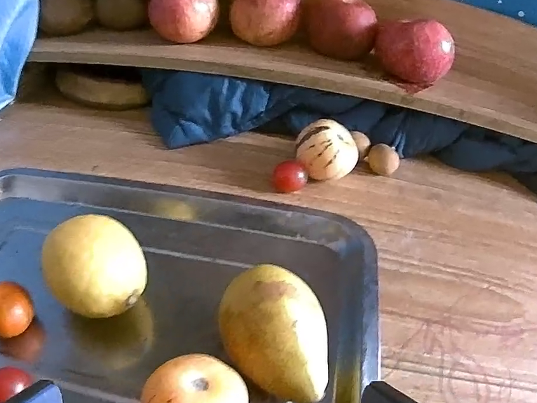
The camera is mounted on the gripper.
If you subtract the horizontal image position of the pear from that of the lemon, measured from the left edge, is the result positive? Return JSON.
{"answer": "no"}
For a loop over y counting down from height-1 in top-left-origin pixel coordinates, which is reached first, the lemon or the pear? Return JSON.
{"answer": "the pear"}
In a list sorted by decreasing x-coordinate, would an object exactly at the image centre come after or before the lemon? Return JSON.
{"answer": "before"}
